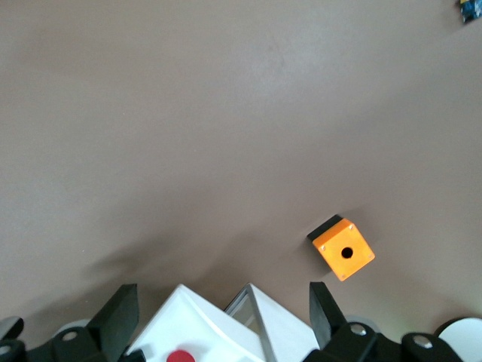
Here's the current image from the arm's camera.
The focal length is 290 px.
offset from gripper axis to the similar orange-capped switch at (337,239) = Right 0.171 metres, down 0.072 metres.
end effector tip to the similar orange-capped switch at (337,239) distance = 0.364 metres.
